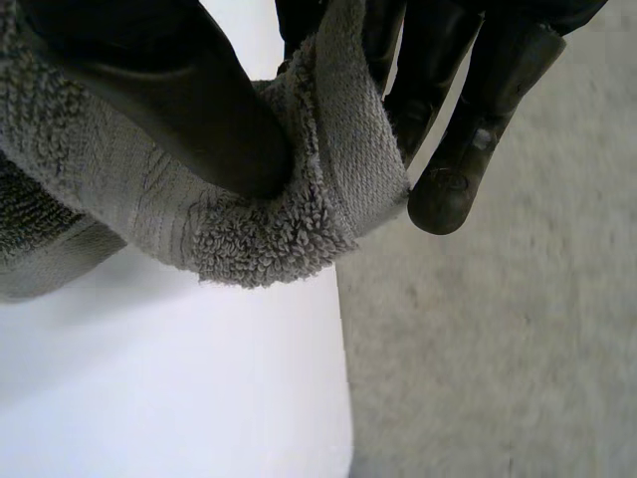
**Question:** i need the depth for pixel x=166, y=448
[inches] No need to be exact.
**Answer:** That's 9 in.

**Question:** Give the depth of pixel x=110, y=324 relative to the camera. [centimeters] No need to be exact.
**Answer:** Roughly 20 cm from the viewpoint.

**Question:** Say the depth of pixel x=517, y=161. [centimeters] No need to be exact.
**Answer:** About 49 cm.

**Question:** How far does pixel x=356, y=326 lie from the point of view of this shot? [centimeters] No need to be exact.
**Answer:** Depth: 57 cm.

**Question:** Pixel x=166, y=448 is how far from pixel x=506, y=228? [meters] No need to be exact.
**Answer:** Estimated: 0.45 m.

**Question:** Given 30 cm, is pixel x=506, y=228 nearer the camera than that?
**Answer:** no

